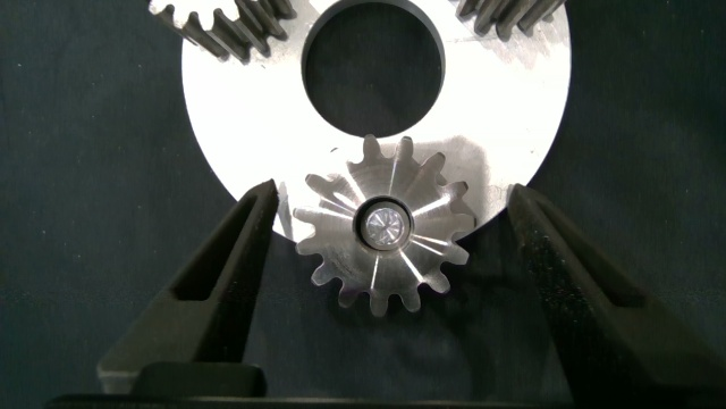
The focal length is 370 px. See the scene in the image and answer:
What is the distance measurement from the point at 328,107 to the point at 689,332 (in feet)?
0.39

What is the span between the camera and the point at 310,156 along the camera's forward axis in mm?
134

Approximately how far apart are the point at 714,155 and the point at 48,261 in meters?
0.26

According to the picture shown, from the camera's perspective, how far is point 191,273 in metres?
0.09

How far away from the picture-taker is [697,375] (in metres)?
0.07

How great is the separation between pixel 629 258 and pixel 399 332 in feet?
0.31

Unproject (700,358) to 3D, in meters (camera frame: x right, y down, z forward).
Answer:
(0.063, 0.029, 0.068)

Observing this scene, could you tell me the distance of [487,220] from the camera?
137mm

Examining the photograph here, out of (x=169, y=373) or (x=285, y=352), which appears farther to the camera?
(x=285, y=352)

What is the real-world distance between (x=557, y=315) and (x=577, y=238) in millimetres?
21

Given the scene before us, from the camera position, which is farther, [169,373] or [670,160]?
[670,160]

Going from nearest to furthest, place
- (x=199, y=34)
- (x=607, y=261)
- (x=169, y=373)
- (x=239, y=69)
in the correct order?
1. (x=169, y=373)
2. (x=607, y=261)
3. (x=199, y=34)
4. (x=239, y=69)

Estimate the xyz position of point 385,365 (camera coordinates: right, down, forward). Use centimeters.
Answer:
(0.9, 6.4, 14.5)

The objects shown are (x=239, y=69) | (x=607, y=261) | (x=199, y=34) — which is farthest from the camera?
(x=239, y=69)

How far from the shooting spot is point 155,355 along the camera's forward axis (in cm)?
6.7

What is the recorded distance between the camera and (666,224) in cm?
14.0

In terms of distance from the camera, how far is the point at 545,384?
0.475ft

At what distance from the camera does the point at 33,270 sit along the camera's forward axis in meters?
0.15

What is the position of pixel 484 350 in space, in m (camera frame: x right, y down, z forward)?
(0.048, 0.058, 0.144)

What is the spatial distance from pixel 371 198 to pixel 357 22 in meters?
0.07

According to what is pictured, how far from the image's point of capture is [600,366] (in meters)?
0.08

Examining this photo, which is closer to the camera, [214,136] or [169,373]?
[169,373]

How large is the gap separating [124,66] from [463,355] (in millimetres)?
173
